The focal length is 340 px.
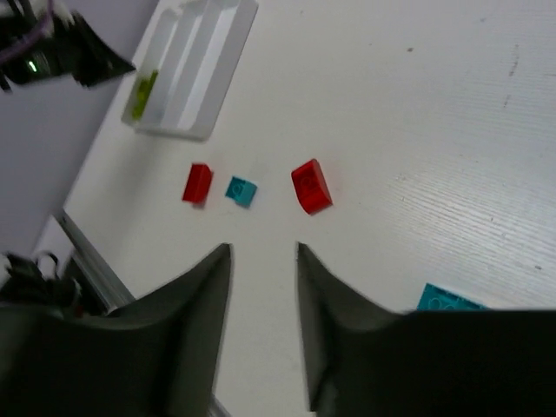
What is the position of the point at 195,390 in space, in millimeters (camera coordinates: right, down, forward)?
(-22, 46, 89)

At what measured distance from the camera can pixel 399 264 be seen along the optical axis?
335 mm

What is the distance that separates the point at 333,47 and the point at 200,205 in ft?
0.989

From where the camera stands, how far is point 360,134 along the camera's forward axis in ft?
1.313

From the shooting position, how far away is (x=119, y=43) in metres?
0.843

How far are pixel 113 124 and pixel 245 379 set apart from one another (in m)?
0.676

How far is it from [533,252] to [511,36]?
0.695 feet

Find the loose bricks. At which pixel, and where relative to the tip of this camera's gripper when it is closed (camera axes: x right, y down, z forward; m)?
[241,191], offset (-0.043, -0.047, 0.318)

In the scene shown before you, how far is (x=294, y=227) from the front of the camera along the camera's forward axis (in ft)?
1.379

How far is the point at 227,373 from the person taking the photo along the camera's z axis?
423 mm

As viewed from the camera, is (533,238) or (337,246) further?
(337,246)

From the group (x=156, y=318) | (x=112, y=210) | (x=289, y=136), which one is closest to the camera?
(x=156, y=318)

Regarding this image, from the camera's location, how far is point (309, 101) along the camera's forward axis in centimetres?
46.0

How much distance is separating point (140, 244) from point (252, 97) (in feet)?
1.062

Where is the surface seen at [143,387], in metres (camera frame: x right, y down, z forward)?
(-0.024, 0.031, 0.061)

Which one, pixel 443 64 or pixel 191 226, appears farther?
pixel 191 226

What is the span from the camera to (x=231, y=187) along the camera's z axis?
0.478 meters

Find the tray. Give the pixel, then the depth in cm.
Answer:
(217, 66), 55.5 cm

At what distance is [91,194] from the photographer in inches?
30.73

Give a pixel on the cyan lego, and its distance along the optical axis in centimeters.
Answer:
[447,300], 28.2 centimeters
